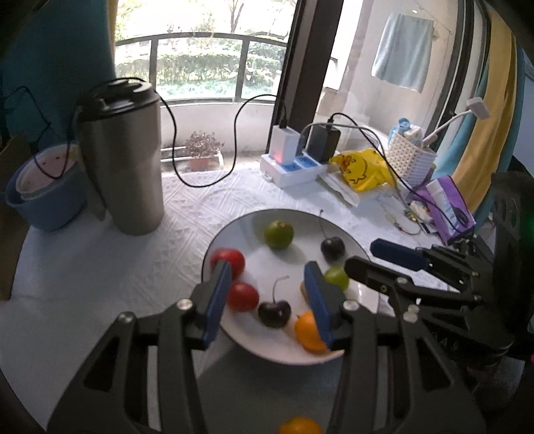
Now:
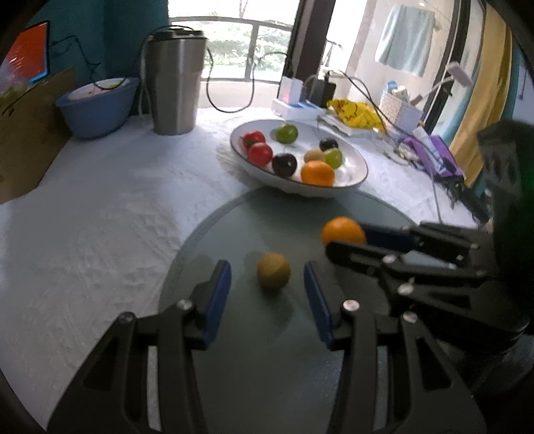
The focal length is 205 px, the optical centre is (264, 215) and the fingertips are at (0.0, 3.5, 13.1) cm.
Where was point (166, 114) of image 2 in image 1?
[123, 215]
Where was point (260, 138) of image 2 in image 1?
[240, 265]
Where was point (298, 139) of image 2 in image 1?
[293, 239]
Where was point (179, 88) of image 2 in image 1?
[131, 187]
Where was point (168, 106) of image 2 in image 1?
[123, 207]
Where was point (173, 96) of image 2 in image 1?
[125, 197]
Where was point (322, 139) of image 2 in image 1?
[324, 240]
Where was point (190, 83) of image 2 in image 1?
[144, 176]
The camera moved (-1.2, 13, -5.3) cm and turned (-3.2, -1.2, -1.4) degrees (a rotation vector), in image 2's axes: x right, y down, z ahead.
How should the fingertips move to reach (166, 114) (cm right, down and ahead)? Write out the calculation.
In image 1: (123, 215)
Lens distortion: too large to triangulate
Depth ≈ 24.5 cm
Right of the camera ≈ -14.2 cm
Down from the camera ≈ -14.5 cm
From the fingertips = (right, down, depth) - fingertips = (-14.2, -14.5, 24.5) - (0.0, 3.5, 13.1) = (-14.2, -18.0, 11.4) cm
Would the fingertips close on that exact spot? no
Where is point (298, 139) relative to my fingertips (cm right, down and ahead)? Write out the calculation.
In image 1: (293, 239)
Lens distortion: small
With the camera's turn undone = (293, 239) rotated by (3.2, 1.2, 1.4) degrees = (297, 228)
Shift in y = 228 - 139 = 89 px
Pixels from centre = 228 - 215 = 13 px
Depth = (focal length × move down - pixels from centre × move ahead) / shift = (205 × 13 - 13 × (-5.3)) / 89 = (2665 - (-68.9)) / 89 = 2733.9 / 89 = 30.7 cm
Right of the camera ≈ 5.3 cm
Down from the camera ≈ -12.1 cm
From the fingertips = (right, down, depth) - fingertips = (5.3, -12.1, 30.7) - (0.0, 3.5, 13.1) = (5.3, -15.6, 17.6) cm
Would the fingertips close on that exact spot? no
